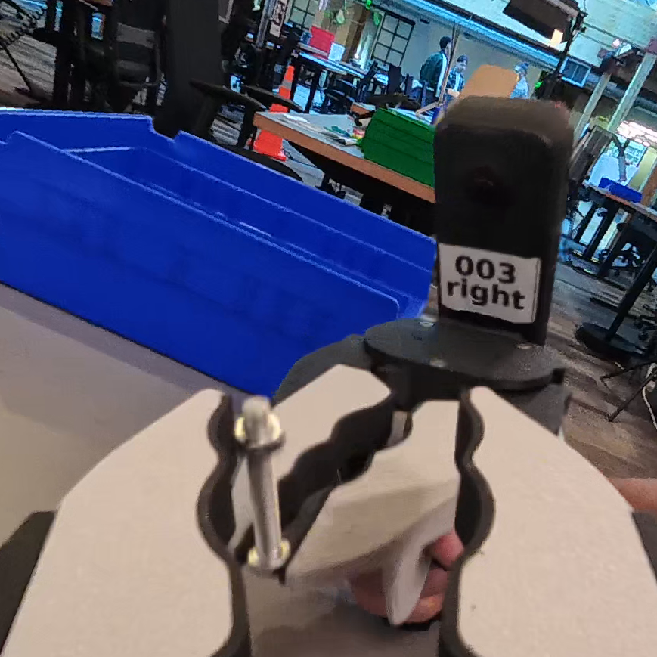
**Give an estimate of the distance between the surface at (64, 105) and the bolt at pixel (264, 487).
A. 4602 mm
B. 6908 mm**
A.

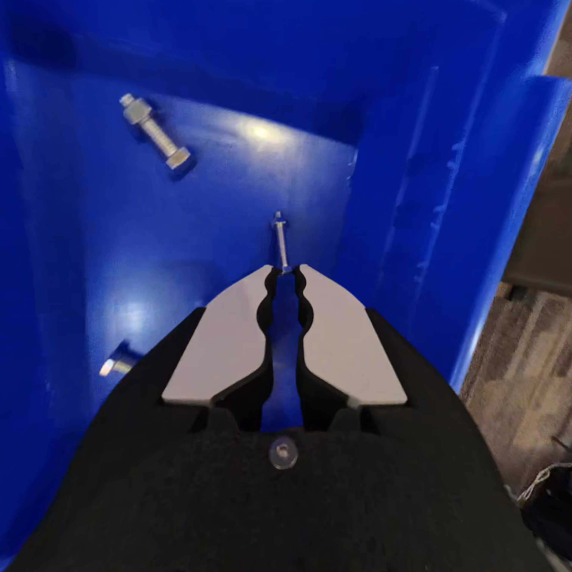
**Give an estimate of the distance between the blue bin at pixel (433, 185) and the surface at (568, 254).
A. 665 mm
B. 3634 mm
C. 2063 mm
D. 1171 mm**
D.

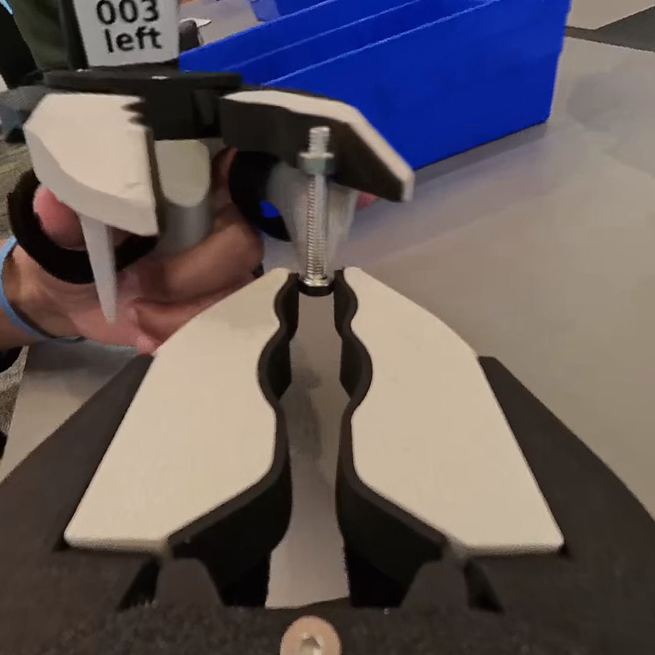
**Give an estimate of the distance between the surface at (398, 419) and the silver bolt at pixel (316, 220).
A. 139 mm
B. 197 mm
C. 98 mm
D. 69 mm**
D.

